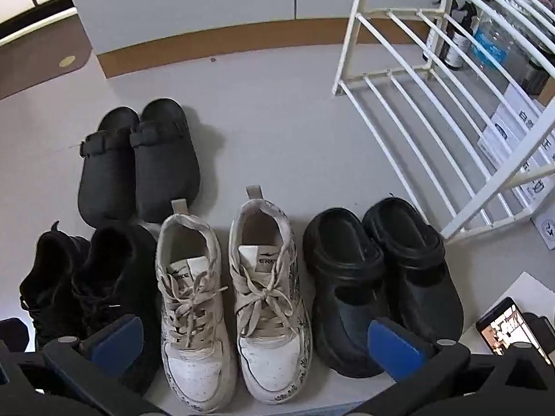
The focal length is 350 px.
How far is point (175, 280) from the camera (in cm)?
45.4
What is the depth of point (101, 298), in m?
0.44
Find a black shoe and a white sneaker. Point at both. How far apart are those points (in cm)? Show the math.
Black shoe: pixel (419, 282), depth ≈ 45.9 cm
White sneaker: pixel (274, 339), depth ≈ 45.1 cm
Difference across the image ≈ 21.8 cm
Depth difference = 45.9 − 45.1 = 0.8 cm
Distance = √(difference across the image² + depth difference²) = √(21.8² + 0.8²) = 21.8 cm
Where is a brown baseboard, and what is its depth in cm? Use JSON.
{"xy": [319, 31], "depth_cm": 77.0}
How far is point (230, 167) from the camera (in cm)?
64.8
